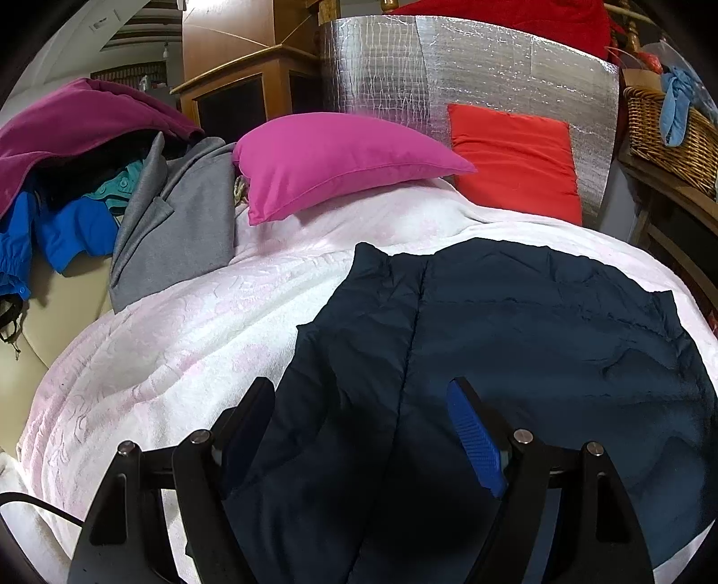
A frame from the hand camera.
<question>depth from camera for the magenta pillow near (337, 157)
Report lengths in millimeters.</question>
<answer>356mm</answer>
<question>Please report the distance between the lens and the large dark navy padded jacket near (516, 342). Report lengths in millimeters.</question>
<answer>168mm</answer>
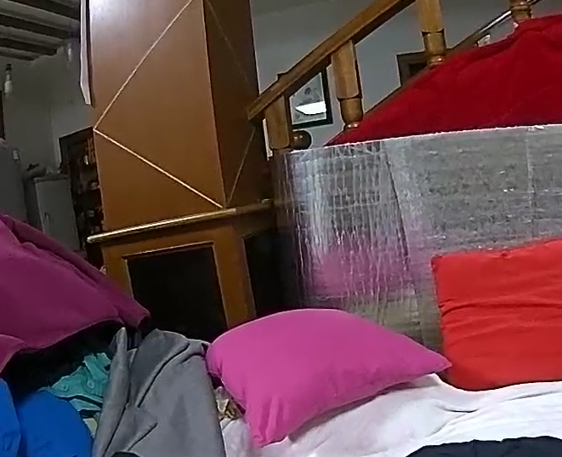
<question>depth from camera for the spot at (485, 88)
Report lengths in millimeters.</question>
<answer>1265mm</answer>
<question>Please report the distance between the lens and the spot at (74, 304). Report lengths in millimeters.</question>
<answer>958mm</answer>
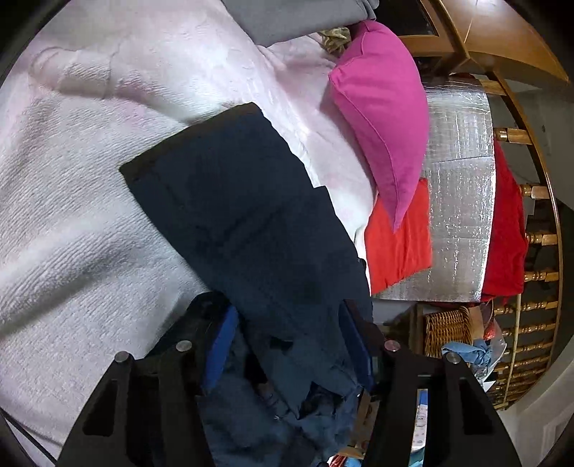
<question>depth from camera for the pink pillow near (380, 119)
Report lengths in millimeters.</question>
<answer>247mm</answer>
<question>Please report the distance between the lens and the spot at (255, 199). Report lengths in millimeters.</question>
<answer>136mm</answer>
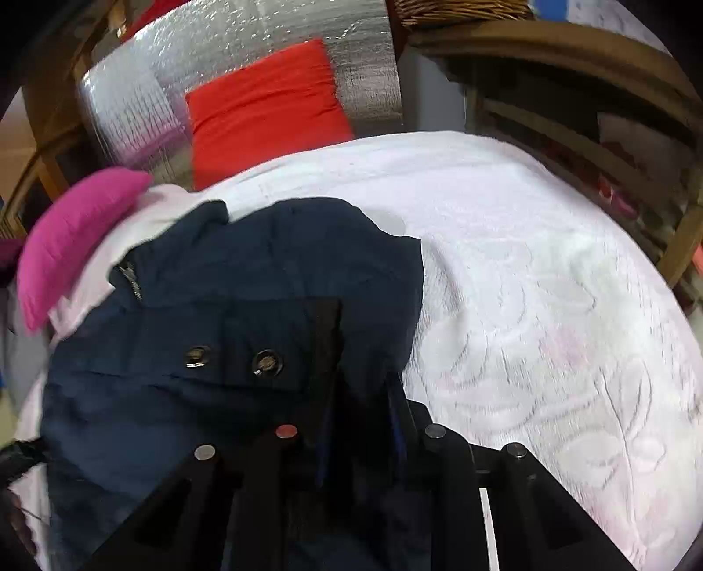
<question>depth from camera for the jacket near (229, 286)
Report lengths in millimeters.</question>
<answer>178mm</answer>
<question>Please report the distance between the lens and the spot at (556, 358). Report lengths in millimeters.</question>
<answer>130mm</answer>
